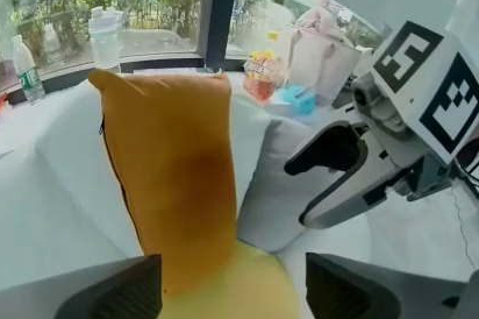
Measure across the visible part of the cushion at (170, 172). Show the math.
Actual size ≈ 15.9 cm
Opposite edges: (122, 185), (232, 158)
Size in the image = sqrt((232 - 122)^2 + (185 - 158)^2) = 113 px
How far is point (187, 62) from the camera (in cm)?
57.5
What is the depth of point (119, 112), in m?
0.164
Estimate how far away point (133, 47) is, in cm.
57.0
